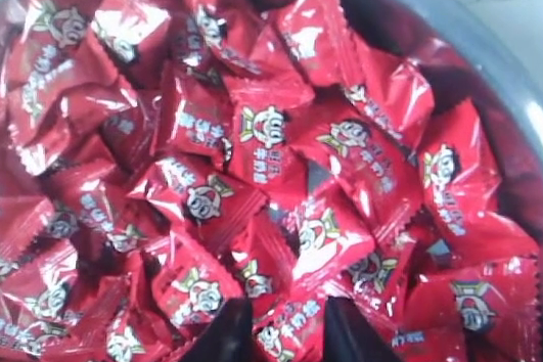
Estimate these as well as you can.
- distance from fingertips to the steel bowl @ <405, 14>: 8.3 cm
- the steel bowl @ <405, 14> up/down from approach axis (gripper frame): up by 7.1 cm
